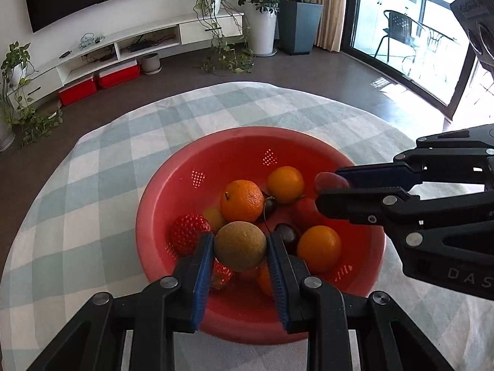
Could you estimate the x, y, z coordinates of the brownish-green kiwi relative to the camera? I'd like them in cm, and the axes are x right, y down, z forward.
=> (0.1, 3.2, 10.9)
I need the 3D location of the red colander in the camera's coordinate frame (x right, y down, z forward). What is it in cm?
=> (-5.9, 0.0, 19.6)
